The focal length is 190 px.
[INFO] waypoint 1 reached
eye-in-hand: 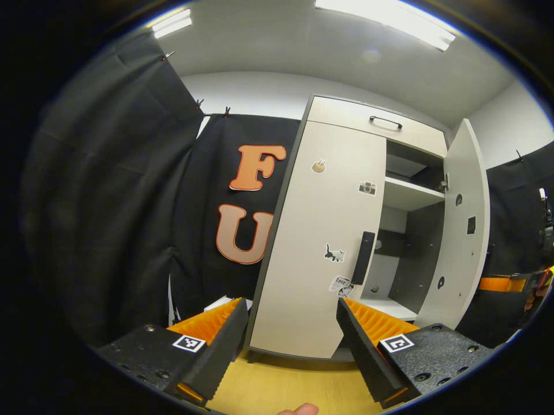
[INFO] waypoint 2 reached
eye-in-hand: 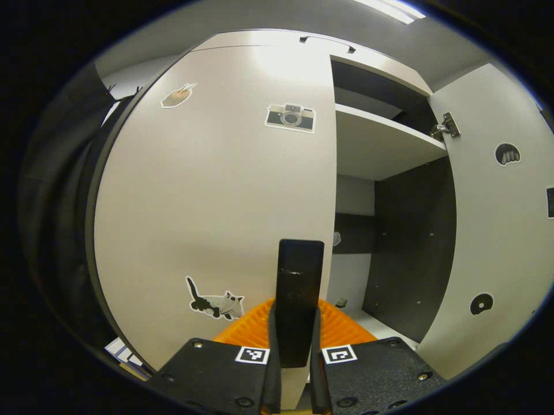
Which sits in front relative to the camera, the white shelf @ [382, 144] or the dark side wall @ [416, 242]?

The white shelf, by the look of it.

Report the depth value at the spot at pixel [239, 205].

Estimated at 15.2 cm.

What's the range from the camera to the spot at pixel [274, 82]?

Around 17.6 cm.

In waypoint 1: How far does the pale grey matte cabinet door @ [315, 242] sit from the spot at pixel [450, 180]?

Looks like 50.4 cm.

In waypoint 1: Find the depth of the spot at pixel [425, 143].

About 45.0 cm from the camera.

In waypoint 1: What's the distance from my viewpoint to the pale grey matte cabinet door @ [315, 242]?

It's about 43.5 cm away.

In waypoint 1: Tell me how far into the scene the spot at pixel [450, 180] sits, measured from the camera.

Its depth is about 38.7 cm.

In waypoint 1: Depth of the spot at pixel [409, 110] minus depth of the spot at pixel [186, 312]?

It's 86.6 cm deeper.

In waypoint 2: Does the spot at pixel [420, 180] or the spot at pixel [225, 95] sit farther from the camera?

The spot at pixel [420, 180].

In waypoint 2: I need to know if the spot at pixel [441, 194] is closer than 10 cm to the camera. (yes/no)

No.

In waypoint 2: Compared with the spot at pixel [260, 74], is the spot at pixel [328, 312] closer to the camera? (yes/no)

Yes.

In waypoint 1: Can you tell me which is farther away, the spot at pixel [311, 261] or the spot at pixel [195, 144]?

The more distant is the spot at pixel [195, 144].

